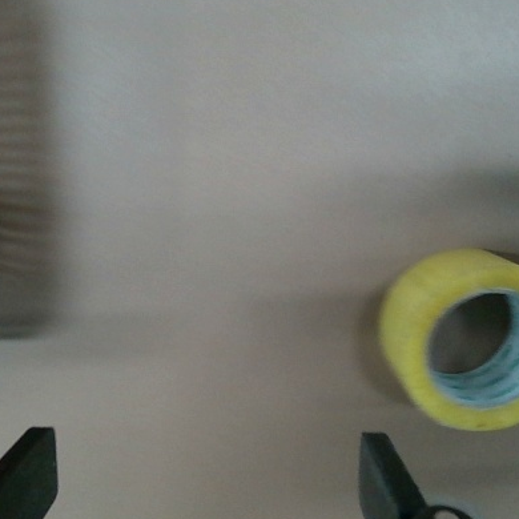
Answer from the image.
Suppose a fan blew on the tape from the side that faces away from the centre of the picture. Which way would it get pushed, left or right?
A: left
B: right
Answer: A: left
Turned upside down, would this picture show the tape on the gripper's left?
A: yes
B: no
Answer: A: yes
